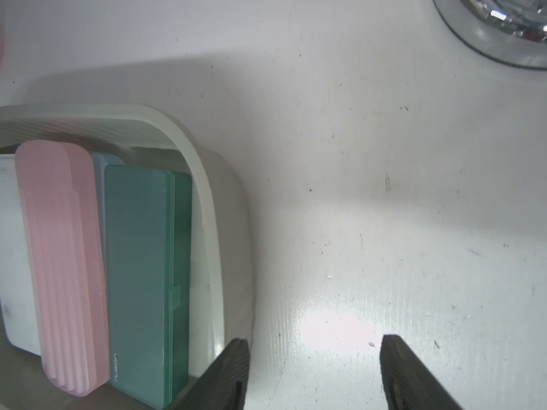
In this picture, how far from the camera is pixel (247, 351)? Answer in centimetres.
9.2cm
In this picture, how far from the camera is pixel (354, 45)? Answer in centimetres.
15.0cm
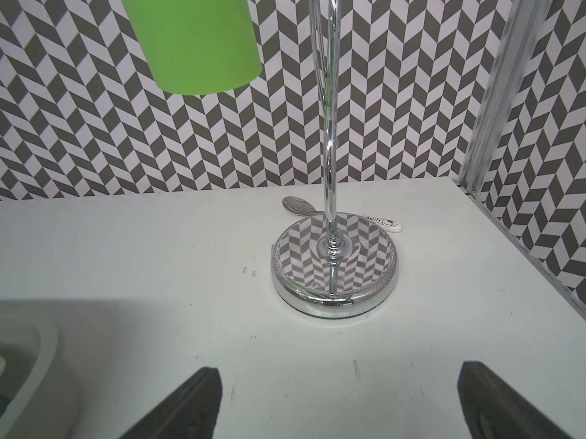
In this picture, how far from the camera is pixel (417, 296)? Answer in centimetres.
25.5cm
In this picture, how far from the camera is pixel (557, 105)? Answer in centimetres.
30.3cm
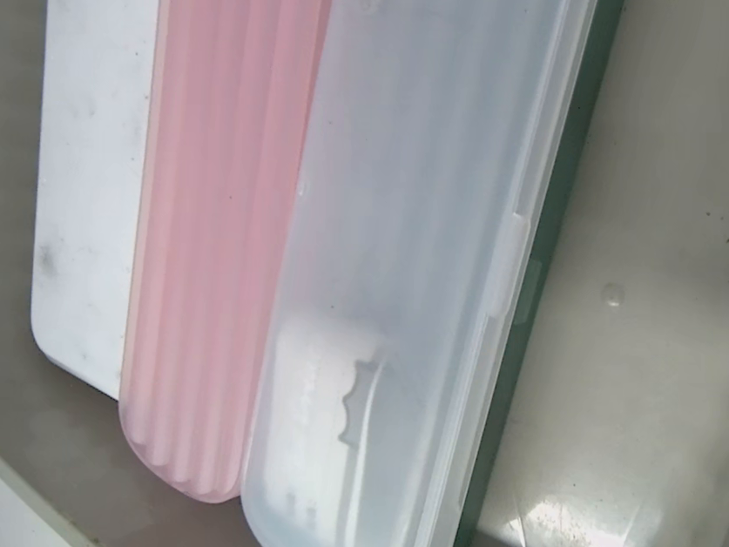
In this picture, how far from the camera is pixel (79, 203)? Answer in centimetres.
27.2cm
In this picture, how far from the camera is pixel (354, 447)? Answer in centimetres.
17.1cm
